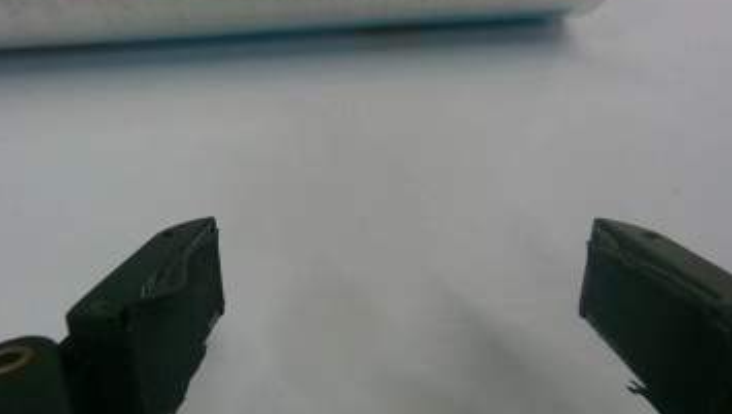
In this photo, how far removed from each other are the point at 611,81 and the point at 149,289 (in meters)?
0.182

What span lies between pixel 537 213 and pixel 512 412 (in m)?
0.061

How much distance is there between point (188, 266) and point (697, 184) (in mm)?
164

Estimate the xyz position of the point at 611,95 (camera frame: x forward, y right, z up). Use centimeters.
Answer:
(17.4, 9.5, 4.3)

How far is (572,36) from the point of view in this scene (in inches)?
7.53

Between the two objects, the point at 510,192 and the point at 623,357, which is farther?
the point at 510,192

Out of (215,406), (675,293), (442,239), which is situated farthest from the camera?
(442,239)

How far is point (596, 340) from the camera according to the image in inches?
4.77

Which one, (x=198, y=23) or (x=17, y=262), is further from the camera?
(x=198, y=23)

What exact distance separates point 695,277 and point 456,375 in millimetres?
62

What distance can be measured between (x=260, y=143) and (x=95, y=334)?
0.096 meters

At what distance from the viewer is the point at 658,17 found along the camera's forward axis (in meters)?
0.204

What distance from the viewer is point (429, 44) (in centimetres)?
18.1

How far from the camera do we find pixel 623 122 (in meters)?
0.166

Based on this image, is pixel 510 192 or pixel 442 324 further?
pixel 510 192

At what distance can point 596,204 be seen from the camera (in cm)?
14.5

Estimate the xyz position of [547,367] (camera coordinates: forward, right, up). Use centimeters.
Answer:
(11.6, 4.7, -4.2)

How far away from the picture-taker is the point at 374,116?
0.158m

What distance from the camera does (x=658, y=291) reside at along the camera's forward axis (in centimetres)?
7.2

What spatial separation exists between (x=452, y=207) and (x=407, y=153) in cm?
2.4

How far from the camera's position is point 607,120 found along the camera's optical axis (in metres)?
0.166

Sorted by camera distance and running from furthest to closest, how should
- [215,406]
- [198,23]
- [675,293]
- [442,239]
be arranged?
[198,23] → [442,239] → [215,406] → [675,293]

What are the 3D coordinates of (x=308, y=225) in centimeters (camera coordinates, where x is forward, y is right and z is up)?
(13.4, -1.7, -0.6)
